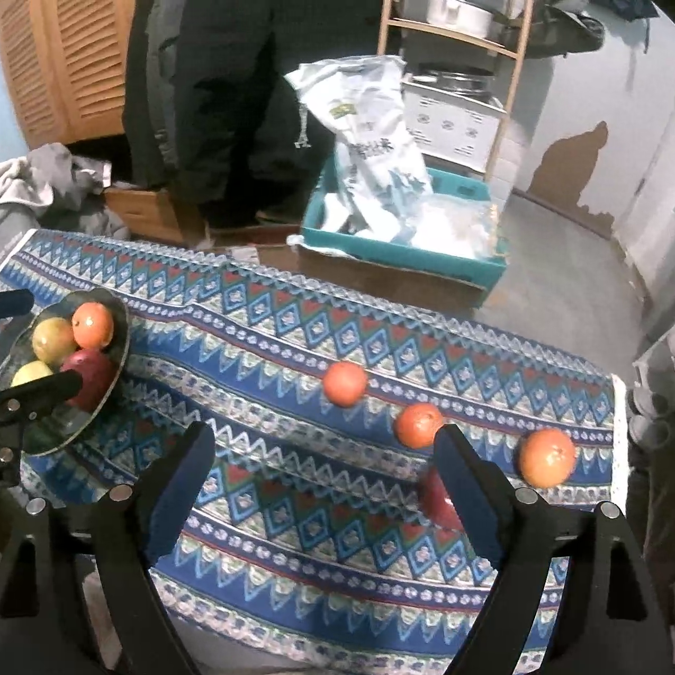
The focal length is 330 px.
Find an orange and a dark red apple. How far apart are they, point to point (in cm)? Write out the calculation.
Orange: at (344, 380), depth ≈ 30.9 cm
Dark red apple: at (91, 364), depth ≈ 28.7 cm
Difference in the image plane ≈ 26.8 cm
Depth difference = 30.9 − 28.7 = 2.2 cm
Distance = √(difference in the image plane² + depth difference²) = √(26.8² + 2.2²) = 26.9 cm
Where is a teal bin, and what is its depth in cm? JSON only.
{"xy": [479, 271], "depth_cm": 48.4}
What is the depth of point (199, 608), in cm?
19.8
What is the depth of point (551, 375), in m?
0.337
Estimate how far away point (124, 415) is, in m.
0.291
